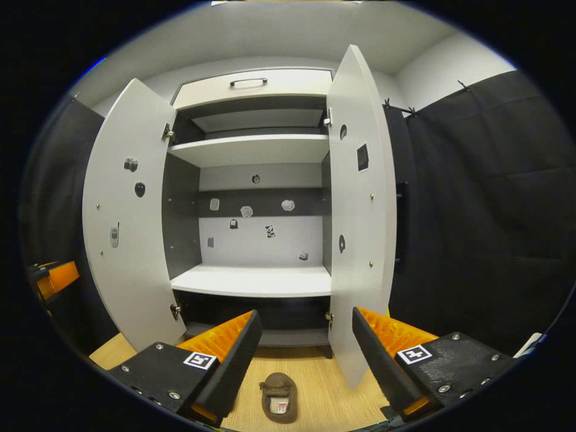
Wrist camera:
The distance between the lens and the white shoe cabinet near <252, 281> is 54.9 centimetres.
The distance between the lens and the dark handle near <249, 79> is 45.0 centimetres.
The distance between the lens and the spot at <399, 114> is 93.8 centimetres.
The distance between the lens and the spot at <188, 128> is 57.0 centimetres.
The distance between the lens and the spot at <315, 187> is 78.2 centimetres.
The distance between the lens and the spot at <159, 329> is 34.1 centimetres.
